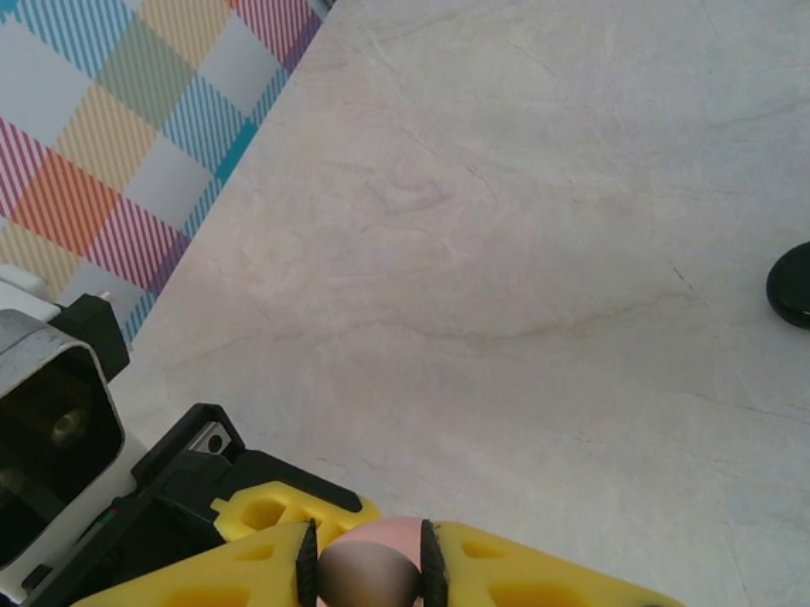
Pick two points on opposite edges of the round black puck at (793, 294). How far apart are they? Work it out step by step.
Physical span ≈ 4.0 cm
Edge pixels: (793, 248), (793, 324)
Span in pixels = 324 − 248 = 76 px
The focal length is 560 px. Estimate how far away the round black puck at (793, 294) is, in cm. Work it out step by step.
Distance = focal length × physical span ÷ span in pixels = 560 × 4.0 ÷ 76 = 29.5 cm
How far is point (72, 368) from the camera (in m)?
0.12
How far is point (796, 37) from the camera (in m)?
0.35
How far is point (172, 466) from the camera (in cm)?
16.1
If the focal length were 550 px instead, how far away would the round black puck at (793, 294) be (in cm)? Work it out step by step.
Distance = focal length × physical span ÷ span in pixels = 550 × 4.0 ÷ 76 = 28.9 cm
